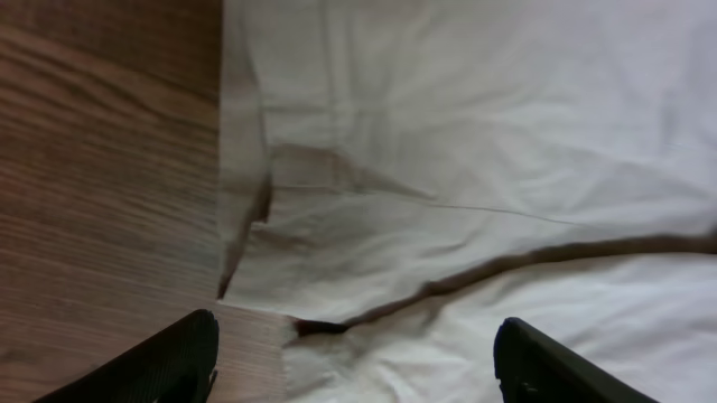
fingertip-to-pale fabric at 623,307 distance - 0.190m
